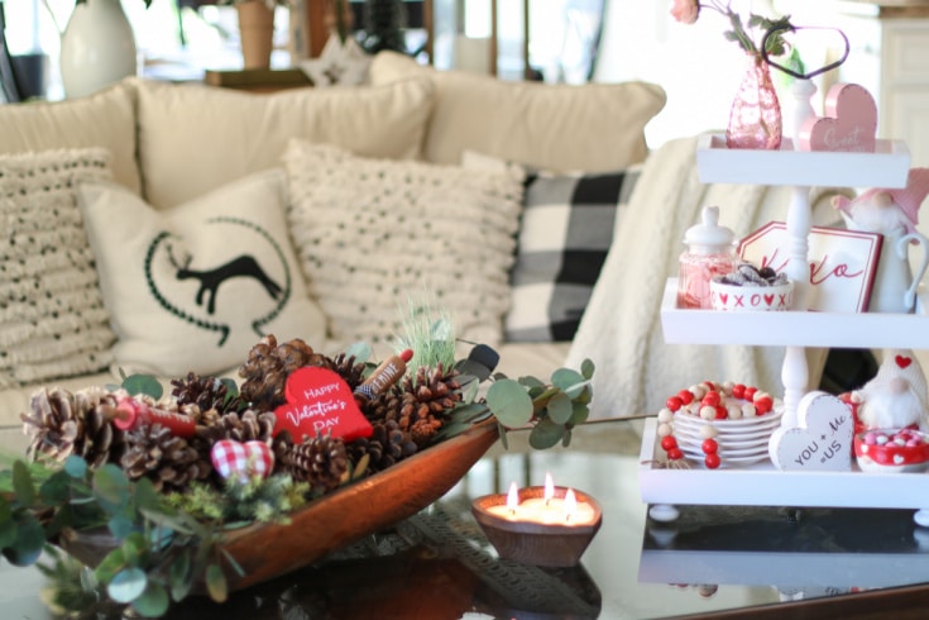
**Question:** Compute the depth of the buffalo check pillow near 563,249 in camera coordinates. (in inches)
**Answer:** 156.9in

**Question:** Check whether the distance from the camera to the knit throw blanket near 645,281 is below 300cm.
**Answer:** no

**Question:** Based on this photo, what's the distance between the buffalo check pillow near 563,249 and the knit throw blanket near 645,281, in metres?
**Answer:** 0.272m

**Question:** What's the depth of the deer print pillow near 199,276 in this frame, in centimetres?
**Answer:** 378.3cm

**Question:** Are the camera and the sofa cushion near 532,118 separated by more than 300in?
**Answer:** no

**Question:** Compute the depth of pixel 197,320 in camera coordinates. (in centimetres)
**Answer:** 376.4cm

